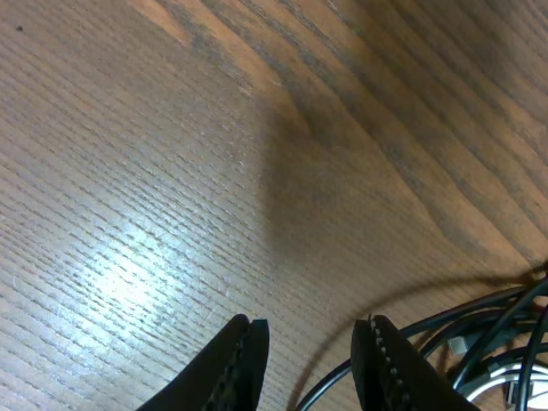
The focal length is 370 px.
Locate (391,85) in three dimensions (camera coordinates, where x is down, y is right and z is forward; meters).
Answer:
(-0.053, 0.051, 0.158)

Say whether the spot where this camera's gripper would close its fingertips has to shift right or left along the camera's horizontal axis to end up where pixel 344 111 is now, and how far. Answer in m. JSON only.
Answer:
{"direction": "right", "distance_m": 0.022}

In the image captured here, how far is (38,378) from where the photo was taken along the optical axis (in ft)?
0.561

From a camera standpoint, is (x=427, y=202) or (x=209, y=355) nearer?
(x=209, y=355)

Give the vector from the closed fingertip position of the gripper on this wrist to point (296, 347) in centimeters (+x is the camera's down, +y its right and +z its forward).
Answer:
(3.3, 0.2, 8.0)

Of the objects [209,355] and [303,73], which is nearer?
[209,355]

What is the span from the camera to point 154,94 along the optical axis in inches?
6.11

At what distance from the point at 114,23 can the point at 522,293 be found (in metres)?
0.218

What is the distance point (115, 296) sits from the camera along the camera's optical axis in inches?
6.58

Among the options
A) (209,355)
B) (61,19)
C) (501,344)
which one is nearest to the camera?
(209,355)

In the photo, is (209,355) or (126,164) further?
(126,164)

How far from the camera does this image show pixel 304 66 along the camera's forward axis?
0.510 feet

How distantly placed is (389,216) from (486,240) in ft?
0.170

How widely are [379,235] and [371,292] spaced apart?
28mm

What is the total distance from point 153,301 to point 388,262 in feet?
0.353

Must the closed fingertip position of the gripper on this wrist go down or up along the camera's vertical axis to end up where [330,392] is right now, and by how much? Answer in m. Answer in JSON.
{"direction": "down", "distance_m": 0.058}

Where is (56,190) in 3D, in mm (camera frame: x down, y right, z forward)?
(-6, -88, 159)

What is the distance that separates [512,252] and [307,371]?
116 millimetres

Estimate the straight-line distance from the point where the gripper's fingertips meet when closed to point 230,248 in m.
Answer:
0.078

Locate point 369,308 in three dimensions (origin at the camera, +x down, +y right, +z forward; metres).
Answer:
(0.049, 0.046, 0.173)

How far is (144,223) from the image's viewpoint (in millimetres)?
163

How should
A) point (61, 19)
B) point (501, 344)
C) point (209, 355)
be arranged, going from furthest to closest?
point (501, 344), point (61, 19), point (209, 355)

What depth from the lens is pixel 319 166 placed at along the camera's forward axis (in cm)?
16.2

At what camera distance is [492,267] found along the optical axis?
173mm

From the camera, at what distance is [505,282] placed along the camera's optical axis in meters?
0.174

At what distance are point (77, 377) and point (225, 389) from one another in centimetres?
13.3

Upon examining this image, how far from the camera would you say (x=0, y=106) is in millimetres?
154
